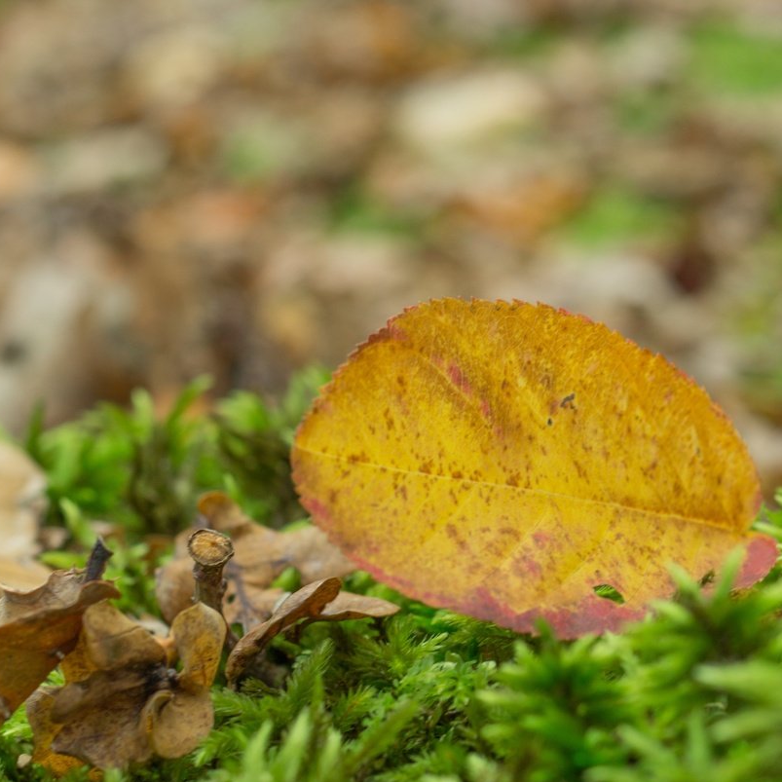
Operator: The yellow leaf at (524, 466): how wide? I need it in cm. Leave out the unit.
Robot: 3.2
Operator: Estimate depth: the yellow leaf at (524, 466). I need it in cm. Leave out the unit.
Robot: 15.7
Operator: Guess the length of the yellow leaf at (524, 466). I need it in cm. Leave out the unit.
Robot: 4.7
